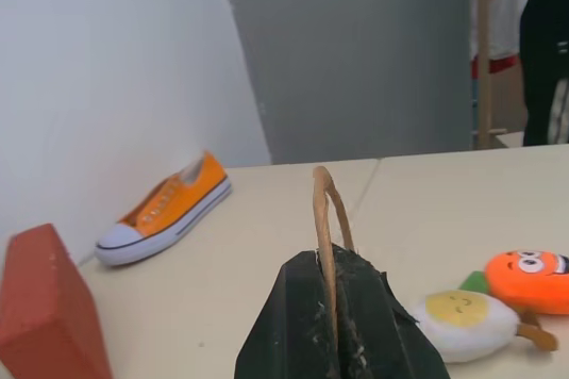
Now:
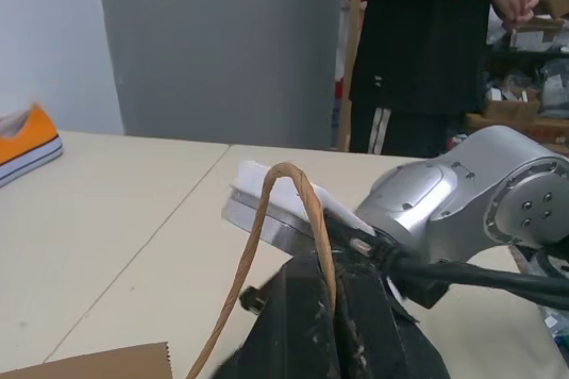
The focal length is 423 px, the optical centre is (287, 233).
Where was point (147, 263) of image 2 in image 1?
hidden
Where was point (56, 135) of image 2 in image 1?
[225, 175]
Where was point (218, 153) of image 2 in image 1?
[369, 169]
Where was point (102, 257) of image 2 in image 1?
hidden
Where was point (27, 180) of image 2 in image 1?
[209, 219]
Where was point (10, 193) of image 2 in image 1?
[199, 233]
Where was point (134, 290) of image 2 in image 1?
hidden
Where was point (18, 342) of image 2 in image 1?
hidden
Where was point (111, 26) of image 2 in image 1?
[250, 64]
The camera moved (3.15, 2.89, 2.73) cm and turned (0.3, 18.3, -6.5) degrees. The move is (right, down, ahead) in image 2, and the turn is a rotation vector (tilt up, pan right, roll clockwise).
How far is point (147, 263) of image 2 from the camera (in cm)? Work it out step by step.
Match in image 1: hidden, so can't triangulate
Depth by eye ~ 40.9 cm
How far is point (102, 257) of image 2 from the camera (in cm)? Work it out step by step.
Match in image 1: hidden, so can't triangulate
Depth by eye ~ 41.8 cm
